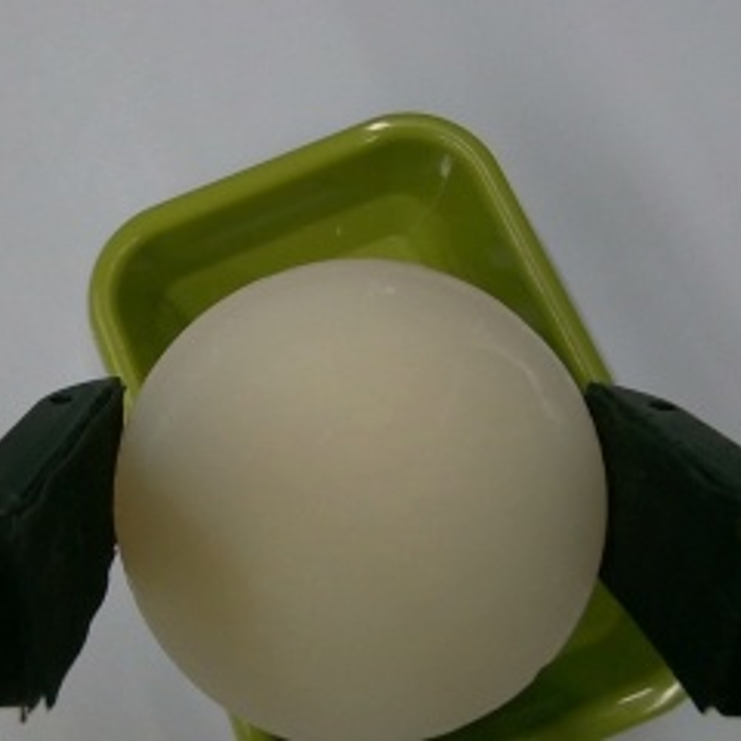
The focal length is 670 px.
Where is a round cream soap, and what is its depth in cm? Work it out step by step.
Pixel: (362, 489)
Endpoints: (118, 500), (603, 500)
Apparent span = 603 - 118 = 485 px
True span ≈ 6.1 cm
Depth = focal length × true span / apparent span = 670 × 6.1 / 485 = 8.4 cm
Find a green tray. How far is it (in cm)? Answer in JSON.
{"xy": [390, 192], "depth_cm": 15.8}
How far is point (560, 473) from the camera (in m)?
0.082
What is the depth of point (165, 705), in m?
0.156
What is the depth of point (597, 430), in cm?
8.9
